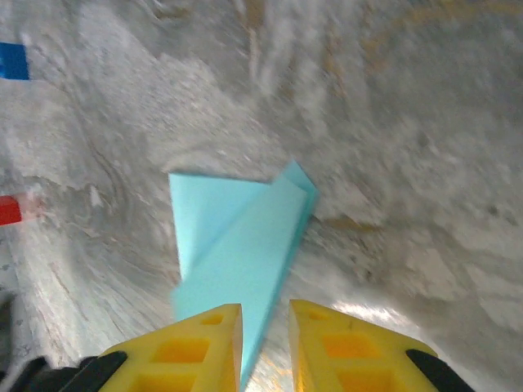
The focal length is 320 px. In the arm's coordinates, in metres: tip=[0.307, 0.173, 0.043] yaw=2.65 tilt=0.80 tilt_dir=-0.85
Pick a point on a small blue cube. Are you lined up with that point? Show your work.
Small blue cube: at (13, 59)
Where the gripper would land, going straight down: (320, 284)
Error right in the picture ≈ -0.325 m
Error up in the picture ≈ 0.129 m
Picture right, in the arm's axes = (cos(yaw), sin(yaw)) = (cos(2.65), sin(2.65)) = (-0.882, 0.472)
Picture up, in the arm's axes = (-sin(yaw), cos(yaw)) = (-0.472, -0.882)
Move = error right × picture right + error up × picture up = -0.325 × (-0.882, 0.472) + 0.129 × (-0.472, -0.882) = (0.226, -0.267) m
Goal = tip + move = (0.307, 0.173) + (0.226, -0.267) = (0.533, -0.094) m
Length of the move = √(0.226² + (-0.267)²) = 0.350 m
Lined up (within 0.02 m)? 0.350 ≥ 0.02, so no
